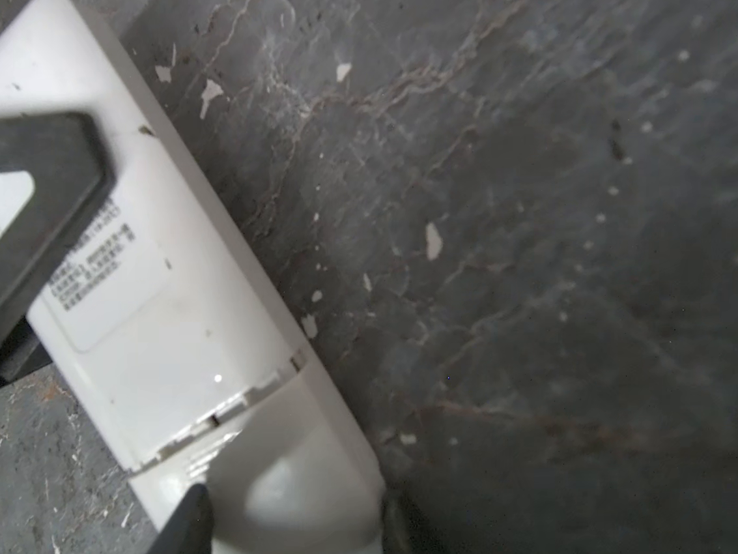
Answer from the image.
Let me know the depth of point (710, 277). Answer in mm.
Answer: About 79 millimetres
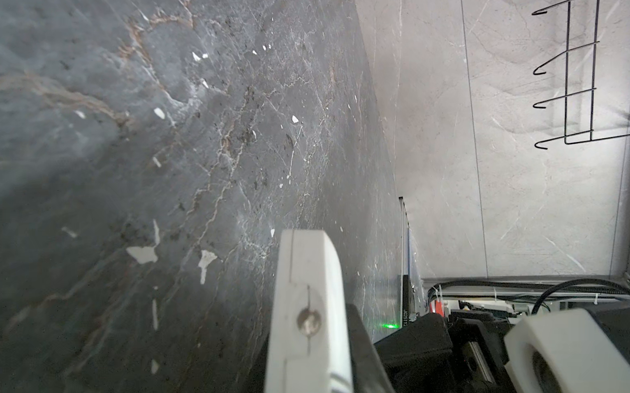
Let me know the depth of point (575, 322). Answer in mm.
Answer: About 94 millimetres
